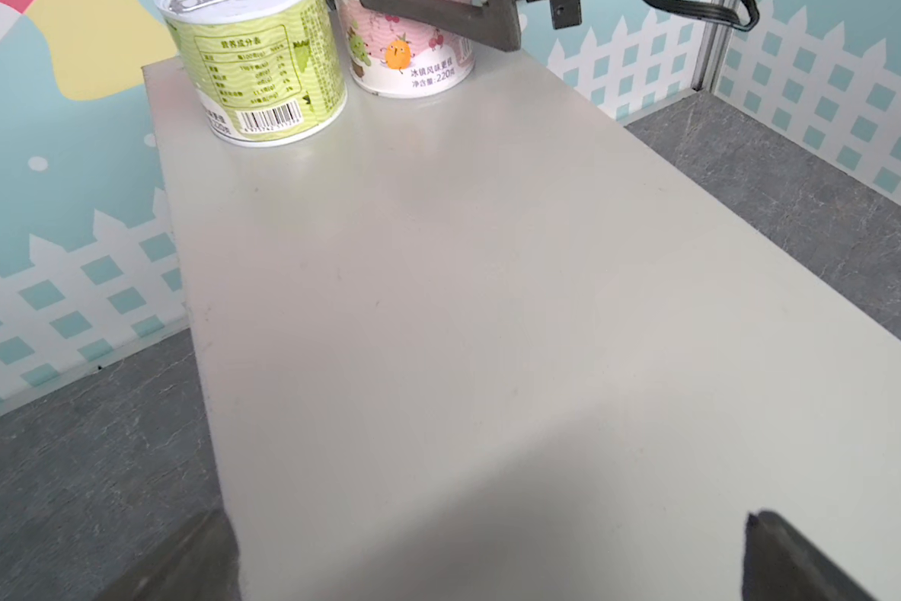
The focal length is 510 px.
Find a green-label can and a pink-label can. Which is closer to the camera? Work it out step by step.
Green-label can: pixel (257, 47), depth ≈ 22.7 cm
Pink-label can: pixel (415, 64), depth ≈ 27.1 cm
Depths: 22.7 < 27.1
Answer: green-label can
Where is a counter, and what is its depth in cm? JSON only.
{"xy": [493, 286], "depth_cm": 19.6}
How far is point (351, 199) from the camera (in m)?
0.232
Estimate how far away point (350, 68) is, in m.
0.307
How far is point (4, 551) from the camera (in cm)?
47.4
